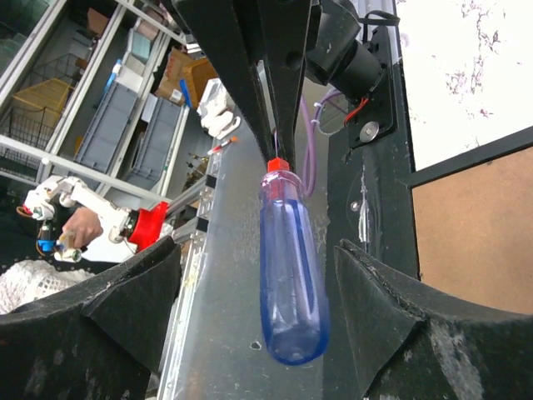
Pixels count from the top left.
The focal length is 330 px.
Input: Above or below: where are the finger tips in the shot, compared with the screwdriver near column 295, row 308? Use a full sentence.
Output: The finger tips appear above the screwdriver near column 295, row 308 in the shot.
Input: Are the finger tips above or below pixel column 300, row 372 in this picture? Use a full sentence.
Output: The finger tips appear above pixel column 300, row 372 in the picture.
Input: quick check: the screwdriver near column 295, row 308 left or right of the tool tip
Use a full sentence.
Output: To bring the tool in line with the screwdriver near column 295, row 308, nudge it right.
